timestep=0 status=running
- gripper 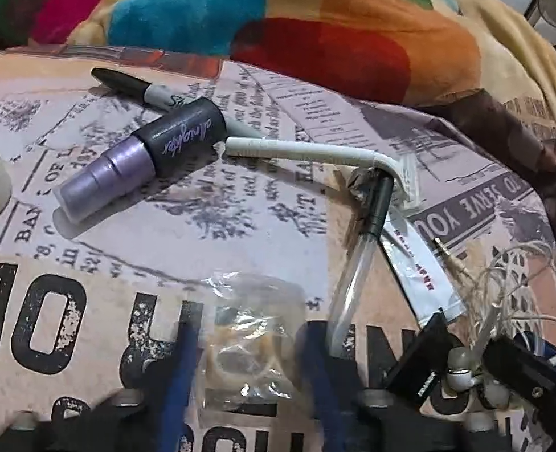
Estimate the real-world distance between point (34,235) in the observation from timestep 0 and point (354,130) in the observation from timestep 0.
Approximately 197 mm

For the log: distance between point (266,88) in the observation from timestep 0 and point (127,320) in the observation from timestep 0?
Approximately 177 mm

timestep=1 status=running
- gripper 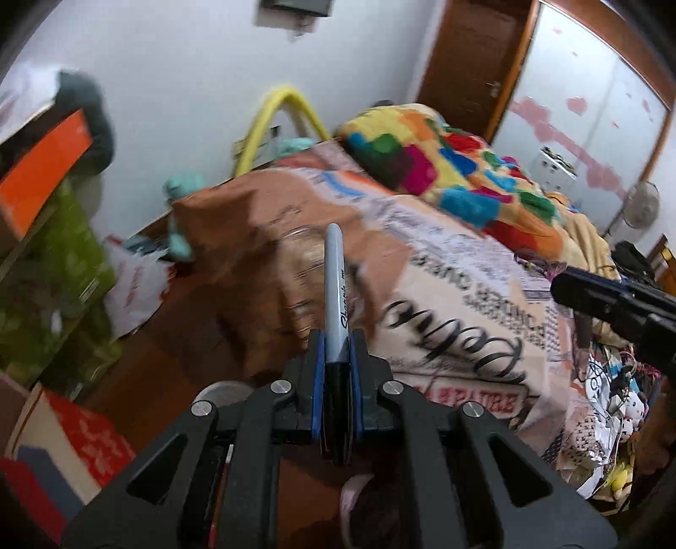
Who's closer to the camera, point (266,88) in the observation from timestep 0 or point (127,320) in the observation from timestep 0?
Point (127,320) in the observation from timestep 0

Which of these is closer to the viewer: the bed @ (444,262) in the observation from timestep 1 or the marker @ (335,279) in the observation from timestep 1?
The marker

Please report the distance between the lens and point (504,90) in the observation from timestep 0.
Approximately 323 mm

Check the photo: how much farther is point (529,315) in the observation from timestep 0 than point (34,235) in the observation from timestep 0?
Approximately 47 mm

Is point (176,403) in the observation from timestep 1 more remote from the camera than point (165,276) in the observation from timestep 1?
No

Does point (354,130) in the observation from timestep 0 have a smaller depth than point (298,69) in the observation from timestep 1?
Yes

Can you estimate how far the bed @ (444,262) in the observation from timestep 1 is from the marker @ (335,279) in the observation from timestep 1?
Approximately 390 mm

